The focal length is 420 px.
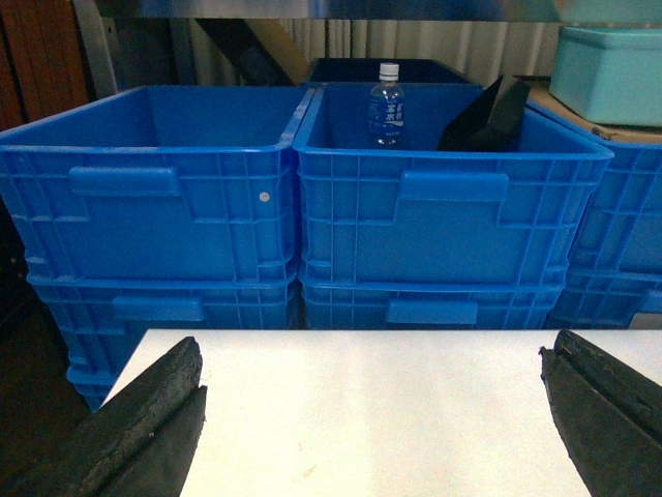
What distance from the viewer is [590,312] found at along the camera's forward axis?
53.9cm

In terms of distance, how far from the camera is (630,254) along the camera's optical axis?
497 millimetres

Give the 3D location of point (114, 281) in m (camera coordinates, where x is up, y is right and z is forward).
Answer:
(-0.026, -0.256, 0.474)

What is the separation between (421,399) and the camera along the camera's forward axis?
40.5cm

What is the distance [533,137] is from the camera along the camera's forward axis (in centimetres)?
55.4

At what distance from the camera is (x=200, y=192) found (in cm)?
41.4

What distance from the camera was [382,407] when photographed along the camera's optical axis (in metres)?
0.397

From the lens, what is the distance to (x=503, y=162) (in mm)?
400

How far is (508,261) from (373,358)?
18.4 centimetres

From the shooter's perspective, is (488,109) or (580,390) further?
(488,109)

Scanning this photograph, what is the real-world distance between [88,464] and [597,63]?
62.0cm

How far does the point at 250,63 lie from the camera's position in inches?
46.24

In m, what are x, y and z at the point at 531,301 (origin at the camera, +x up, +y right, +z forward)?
(-0.052, 0.226, 0.491)

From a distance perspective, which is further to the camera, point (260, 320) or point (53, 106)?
point (53, 106)

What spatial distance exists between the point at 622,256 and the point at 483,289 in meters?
0.179

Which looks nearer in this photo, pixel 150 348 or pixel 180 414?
pixel 180 414

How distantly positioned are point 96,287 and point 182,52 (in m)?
0.748
